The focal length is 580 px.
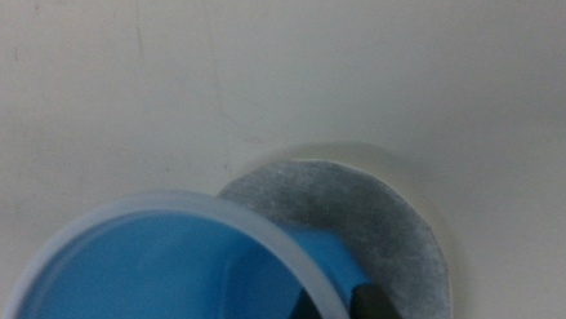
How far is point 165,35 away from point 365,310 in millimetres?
134

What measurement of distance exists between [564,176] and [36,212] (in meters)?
0.174

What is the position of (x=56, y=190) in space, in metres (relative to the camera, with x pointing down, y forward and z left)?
(0.011, 0.209, 0.080)

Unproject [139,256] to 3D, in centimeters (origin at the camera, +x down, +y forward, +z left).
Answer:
(2.7, 16.3, 4.0)

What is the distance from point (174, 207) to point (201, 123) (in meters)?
0.029

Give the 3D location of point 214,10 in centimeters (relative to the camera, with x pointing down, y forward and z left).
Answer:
(-5.0, 20.0, 2.3)

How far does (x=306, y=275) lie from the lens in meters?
0.169

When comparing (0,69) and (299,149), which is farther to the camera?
(0,69)

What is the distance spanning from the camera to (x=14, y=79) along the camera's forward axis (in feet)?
0.714

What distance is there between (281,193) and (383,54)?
0.054 meters

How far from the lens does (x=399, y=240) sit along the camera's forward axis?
17.3cm

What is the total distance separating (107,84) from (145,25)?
0.024 metres

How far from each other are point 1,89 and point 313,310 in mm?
167

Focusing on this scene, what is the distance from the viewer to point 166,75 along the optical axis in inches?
7.93

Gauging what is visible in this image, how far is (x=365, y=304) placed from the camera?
0.105 metres

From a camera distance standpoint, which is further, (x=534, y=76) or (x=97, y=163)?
(x=97, y=163)

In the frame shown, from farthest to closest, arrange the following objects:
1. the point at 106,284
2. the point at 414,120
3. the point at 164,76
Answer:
1. the point at 164,76
2. the point at 414,120
3. the point at 106,284

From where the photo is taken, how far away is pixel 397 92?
0.590 ft

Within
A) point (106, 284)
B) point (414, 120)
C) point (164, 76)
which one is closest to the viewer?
point (106, 284)

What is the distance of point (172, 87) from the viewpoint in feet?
0.657

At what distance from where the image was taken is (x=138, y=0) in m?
0.207

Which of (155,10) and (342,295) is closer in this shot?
(342,295)

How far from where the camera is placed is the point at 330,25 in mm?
188
